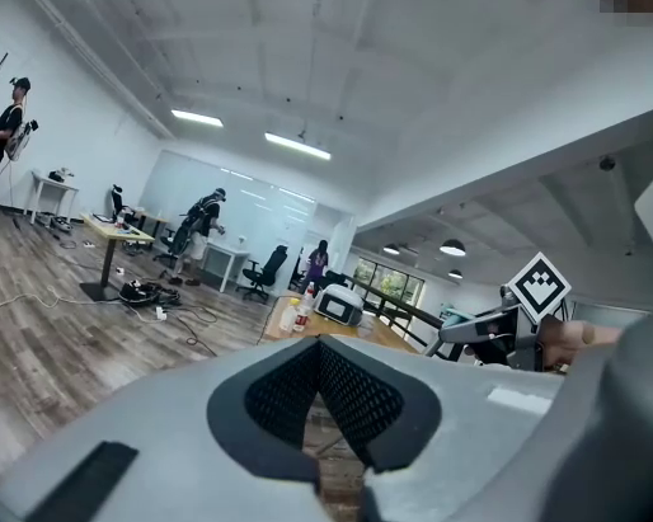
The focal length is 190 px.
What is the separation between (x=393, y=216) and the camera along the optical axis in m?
2.87

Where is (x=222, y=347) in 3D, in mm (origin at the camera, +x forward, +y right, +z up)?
(1717, -1016, -883)

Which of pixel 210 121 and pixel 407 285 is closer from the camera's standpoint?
pixel 210 121

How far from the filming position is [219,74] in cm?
236.9

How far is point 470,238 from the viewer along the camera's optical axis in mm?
5558

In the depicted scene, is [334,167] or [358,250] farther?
[358,250]

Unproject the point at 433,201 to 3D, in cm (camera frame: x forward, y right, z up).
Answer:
(192.4, 120.7, 64.4)

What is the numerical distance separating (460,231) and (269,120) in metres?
6.36

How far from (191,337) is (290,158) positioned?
4091mm

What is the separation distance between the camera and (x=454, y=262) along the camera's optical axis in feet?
21.20

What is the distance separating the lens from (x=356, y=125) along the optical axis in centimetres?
309.1

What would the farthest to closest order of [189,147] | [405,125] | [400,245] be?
[400,245], [189,147], [405,125]

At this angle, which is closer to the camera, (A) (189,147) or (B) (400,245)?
(A) (189,147)

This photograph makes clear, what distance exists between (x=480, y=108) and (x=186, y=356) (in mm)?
3547

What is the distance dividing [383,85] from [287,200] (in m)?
2.96

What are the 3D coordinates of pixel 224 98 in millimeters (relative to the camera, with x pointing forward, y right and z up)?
(3045, -2282, 3569)

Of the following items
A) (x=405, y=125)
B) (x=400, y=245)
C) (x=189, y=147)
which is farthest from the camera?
(x=400, y=245)

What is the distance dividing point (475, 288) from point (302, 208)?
7.10 meters

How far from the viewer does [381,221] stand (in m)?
3.33

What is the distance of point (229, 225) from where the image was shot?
3931 mm

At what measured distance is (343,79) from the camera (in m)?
2.15

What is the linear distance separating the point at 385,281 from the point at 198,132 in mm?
7352

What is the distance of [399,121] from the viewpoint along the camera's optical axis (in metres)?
2.65
